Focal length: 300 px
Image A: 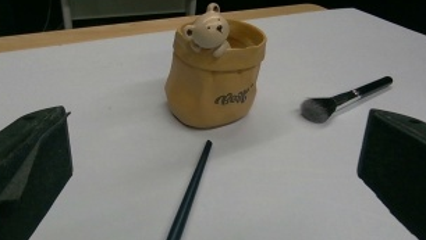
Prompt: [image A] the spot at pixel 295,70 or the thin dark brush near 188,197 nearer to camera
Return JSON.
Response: {"answer": "thin dark brush near 188,197"}

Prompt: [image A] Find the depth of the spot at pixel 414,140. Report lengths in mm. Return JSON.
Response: {"answer_mm": 78}

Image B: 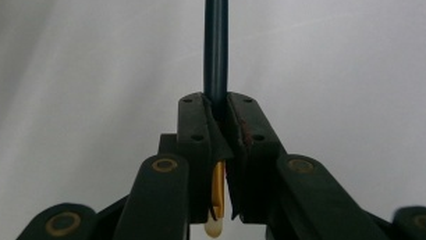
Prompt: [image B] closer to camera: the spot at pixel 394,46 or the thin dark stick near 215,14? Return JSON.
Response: {"answer": "thin dark stick near 215,14"}

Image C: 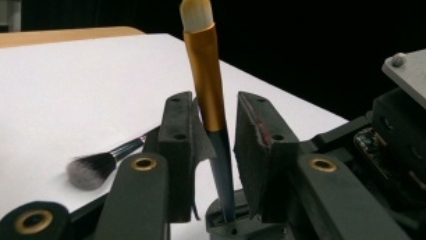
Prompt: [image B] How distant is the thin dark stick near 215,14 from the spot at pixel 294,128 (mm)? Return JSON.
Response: {"answer_mm": 89}

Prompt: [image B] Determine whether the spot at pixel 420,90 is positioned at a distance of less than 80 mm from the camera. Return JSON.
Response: {"answer": false}

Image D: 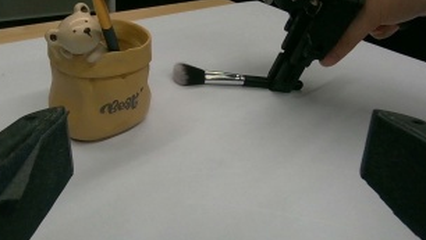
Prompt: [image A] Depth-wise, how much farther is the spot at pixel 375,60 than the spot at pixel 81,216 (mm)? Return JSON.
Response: {"answer_mm": 259}

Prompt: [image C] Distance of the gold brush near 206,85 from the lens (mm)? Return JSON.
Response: {"answer_mm": 84}

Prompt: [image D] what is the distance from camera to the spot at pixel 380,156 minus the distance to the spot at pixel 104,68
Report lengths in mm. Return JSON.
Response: {"answer_mm": -114}

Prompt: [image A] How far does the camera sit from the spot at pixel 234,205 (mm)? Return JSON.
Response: {"answer_mm": 213}

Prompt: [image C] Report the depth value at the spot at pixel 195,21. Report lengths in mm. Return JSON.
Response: {"answer_mm": 72}

